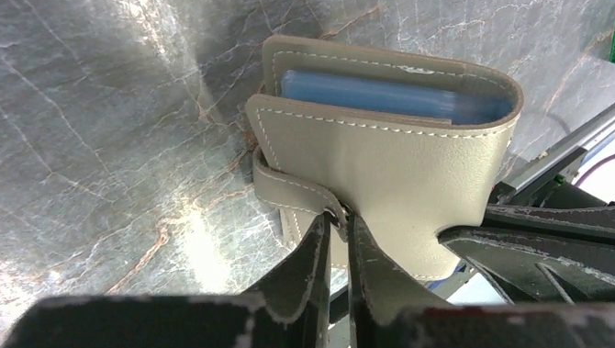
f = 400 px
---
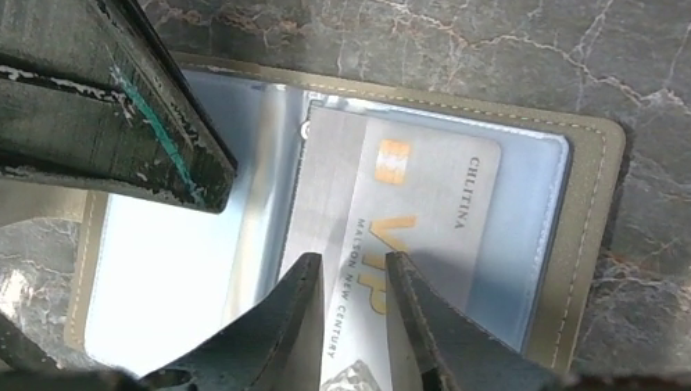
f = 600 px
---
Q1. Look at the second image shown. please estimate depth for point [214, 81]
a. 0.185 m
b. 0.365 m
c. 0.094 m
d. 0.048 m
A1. a

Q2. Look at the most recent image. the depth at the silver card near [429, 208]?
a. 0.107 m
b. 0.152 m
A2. b

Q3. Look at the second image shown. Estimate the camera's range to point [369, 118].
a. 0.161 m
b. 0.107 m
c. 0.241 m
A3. a

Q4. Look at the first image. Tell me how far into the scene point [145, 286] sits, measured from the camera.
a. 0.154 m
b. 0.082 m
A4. a

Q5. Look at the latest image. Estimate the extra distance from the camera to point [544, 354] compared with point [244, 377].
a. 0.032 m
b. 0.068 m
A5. b

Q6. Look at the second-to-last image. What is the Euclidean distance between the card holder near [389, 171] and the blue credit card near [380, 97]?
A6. 0.023 m.

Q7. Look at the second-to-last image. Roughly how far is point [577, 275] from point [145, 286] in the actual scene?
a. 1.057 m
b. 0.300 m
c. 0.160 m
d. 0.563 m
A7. c

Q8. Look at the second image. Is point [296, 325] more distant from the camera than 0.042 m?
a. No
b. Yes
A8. b

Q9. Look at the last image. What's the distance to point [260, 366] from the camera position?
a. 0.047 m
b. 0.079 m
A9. b

